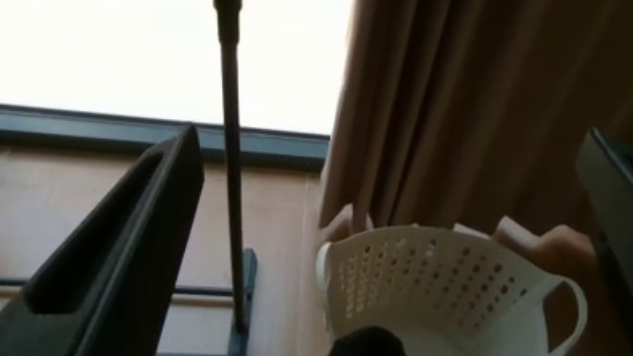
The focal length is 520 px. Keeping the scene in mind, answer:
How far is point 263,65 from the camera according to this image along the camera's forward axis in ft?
4.778

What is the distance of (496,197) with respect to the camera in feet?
4.803

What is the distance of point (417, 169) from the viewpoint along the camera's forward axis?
4.103ft

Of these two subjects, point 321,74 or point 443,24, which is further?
point 321,74

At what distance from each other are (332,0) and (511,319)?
880mm

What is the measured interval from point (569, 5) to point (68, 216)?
1218 mm

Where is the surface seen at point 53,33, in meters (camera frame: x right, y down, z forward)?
(-0.680, -0.377, 1.393)

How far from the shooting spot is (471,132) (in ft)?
4.074

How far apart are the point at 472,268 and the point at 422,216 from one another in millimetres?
321

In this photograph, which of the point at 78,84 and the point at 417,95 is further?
the point at 78,84

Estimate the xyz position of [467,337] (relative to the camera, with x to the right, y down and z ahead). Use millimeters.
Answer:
(345, 363, 1159)

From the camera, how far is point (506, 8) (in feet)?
3.302

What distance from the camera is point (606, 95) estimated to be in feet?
3.929

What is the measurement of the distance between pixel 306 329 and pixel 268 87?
691 mm

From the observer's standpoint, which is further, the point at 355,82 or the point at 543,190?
the point at 543,190

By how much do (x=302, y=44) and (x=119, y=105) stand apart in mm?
537

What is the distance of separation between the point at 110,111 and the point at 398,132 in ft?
2.665

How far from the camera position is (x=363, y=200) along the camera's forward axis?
1.345m

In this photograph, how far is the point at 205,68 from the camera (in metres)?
1.463

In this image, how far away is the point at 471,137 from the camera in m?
1.252

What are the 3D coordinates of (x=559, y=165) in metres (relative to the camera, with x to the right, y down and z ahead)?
(0.660, -0.034, 1.363)
